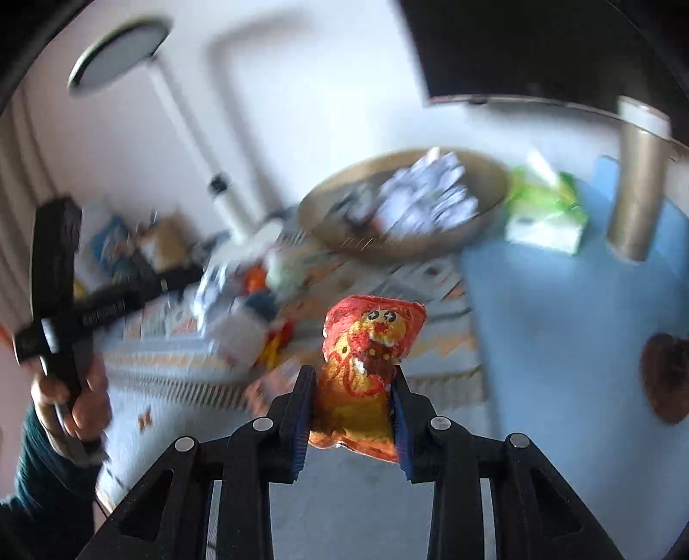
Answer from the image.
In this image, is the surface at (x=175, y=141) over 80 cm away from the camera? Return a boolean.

false

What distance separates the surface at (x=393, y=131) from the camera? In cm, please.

The surface at (x=393, y=131) lies at roughly 37.4 cm from the camera.

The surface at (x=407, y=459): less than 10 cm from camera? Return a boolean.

true

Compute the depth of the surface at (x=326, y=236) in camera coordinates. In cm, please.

Looking through the camera, the surface at (x=326, y=236) is about 26.9 cm away.

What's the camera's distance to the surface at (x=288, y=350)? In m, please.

The camera sees the surface at (x=288, y=350) at a depth of 0.256 m.

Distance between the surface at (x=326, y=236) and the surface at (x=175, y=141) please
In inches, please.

Measured in 3D, the distance from the surface at (x=326, y=236) to the surface at (x=175, y=141) is 17.6 in.

